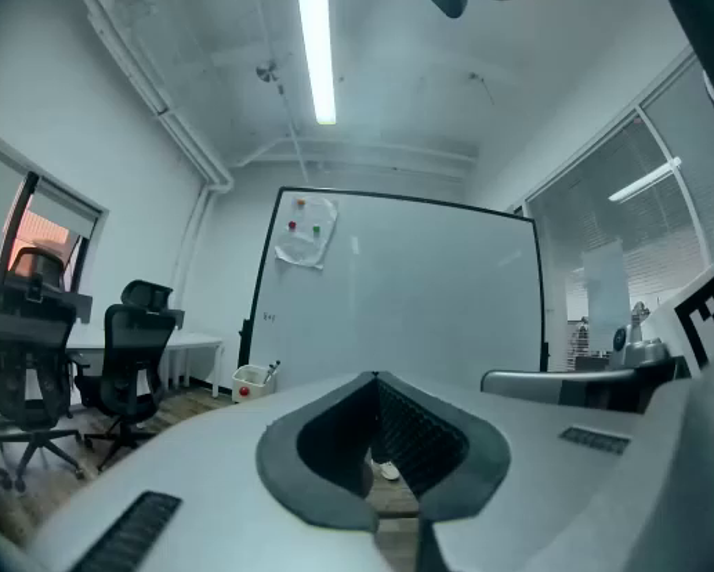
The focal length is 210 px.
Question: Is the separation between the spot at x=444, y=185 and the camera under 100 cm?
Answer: No.

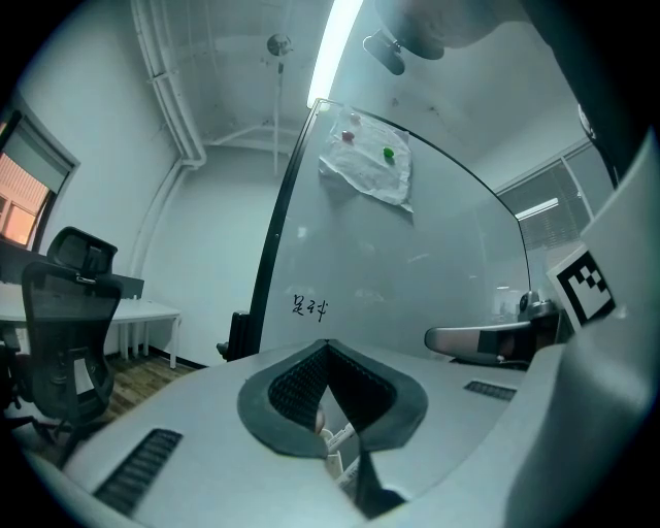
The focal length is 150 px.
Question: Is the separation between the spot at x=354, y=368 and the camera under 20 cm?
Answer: Yes.

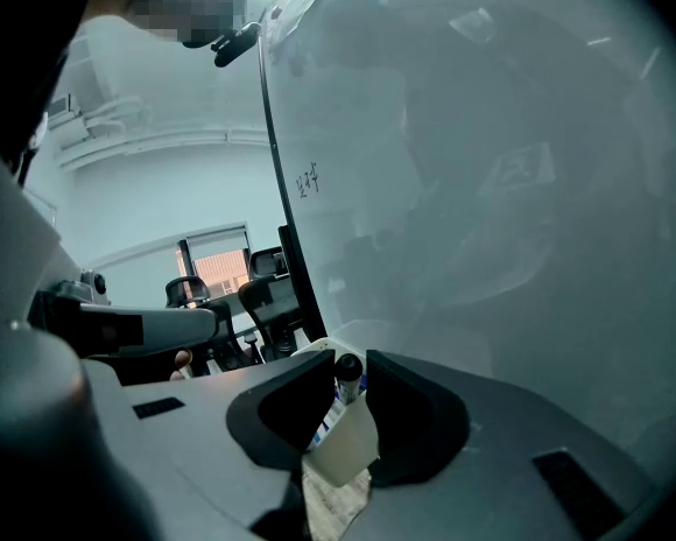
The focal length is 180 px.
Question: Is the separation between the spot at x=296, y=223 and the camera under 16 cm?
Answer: No.

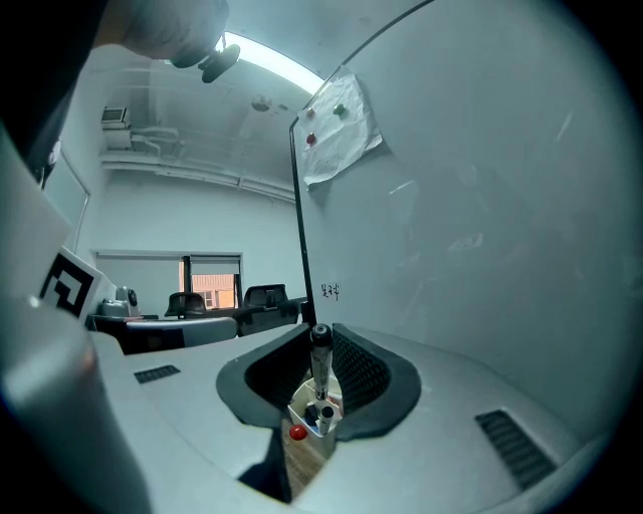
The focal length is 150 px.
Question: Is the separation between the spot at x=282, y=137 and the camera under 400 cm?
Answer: Yes.

